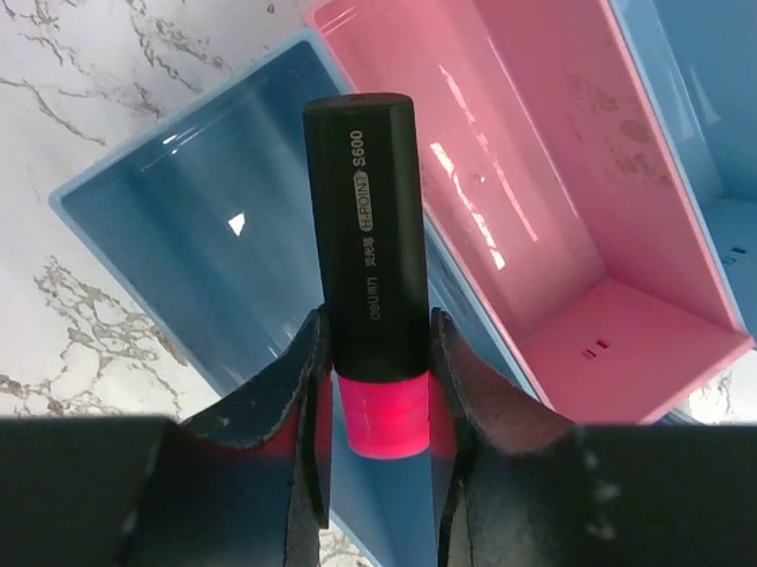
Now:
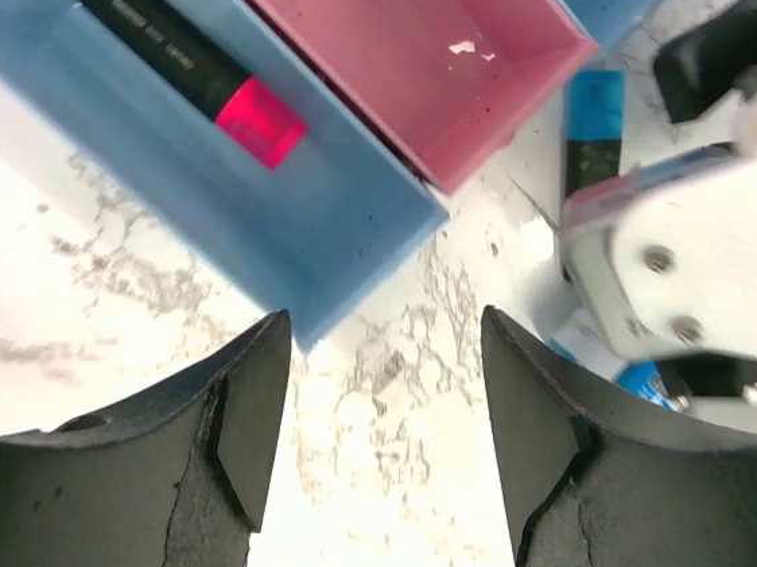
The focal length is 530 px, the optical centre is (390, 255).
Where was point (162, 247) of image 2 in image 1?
[141, 392]
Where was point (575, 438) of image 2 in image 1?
on the gripper
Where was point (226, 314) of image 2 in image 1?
hidden
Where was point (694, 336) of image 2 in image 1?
out of view
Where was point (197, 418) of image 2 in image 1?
on the gripper
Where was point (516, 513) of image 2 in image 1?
on the gripper
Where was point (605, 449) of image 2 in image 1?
on the gripper
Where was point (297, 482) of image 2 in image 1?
out of view
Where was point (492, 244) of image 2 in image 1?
hidden
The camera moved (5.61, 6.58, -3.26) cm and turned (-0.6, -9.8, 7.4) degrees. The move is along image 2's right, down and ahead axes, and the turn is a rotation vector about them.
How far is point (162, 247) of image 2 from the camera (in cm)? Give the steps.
In image 1: (141, 392)
Lens distortion: small
Without the rotation = (141, 392) rotated by (0.6, 9.8, -7.4) degrees = (262, 402)
Shift in y = 402 − 247 = 155 px
Pixels from centre = 402 − 255 = 147 px
Depth = (focal length × move down − pixels from centre × move ahead) / shift = (530 × 6.58 − 147 × (-3.26)) / 155 = (3487.4 − (-479.22)) / 155 = 3966.62 / 155 = 25.6 cm
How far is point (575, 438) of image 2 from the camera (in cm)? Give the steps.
In image 1: it moves with the camera, so can't triangulate
Depth by eye ≈ 7.3 cm
